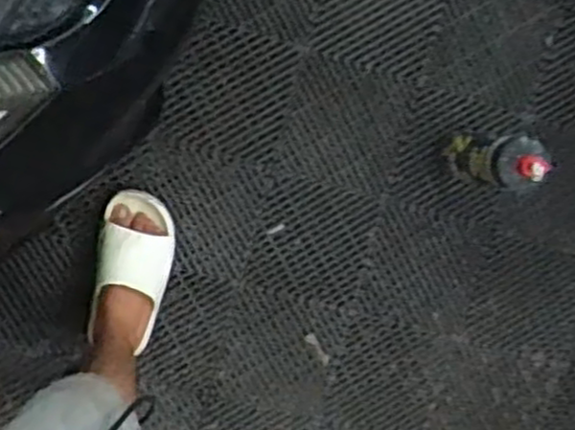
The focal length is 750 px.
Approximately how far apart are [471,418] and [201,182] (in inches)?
23.62

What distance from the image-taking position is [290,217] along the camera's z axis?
3.946 feet

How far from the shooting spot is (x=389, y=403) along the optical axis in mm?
1262

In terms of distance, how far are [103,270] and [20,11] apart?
0.628 meters

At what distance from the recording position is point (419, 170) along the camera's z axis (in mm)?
1204

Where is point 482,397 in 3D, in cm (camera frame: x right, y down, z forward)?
(32.6, 30.7, 125.7)

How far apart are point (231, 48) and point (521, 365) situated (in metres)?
0.697

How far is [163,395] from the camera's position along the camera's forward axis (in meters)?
1.222

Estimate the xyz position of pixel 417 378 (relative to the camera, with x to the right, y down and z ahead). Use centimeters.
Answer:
(21.7, 27.5, 125.5)

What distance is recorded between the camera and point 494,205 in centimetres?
121.2

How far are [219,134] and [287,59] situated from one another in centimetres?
15.8

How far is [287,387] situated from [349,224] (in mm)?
292

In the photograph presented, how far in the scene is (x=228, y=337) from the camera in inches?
48.22

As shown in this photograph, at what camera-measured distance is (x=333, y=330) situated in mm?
1237

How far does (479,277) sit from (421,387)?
20.9 centimetres

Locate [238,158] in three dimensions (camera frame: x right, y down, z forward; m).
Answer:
(-0.078, -0.090, 1.185)

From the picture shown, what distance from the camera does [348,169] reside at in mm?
1188

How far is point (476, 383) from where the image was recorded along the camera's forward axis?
1.259m
